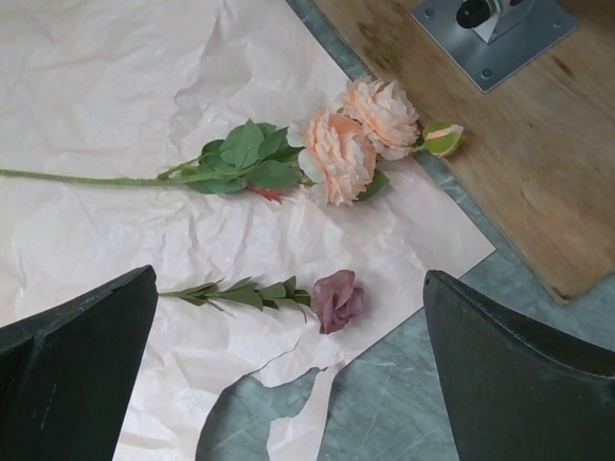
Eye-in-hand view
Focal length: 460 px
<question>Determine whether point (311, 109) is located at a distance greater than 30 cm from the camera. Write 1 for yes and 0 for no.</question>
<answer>1</answer>
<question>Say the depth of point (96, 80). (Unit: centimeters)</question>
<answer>43.9 cm</answer>
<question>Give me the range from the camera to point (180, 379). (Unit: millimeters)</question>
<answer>367 mm</answer>
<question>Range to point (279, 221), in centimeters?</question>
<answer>39.4 cm</answer>
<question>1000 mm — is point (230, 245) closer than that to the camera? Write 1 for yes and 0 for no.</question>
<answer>1</answer>
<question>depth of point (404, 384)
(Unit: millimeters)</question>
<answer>358 mm</answer>
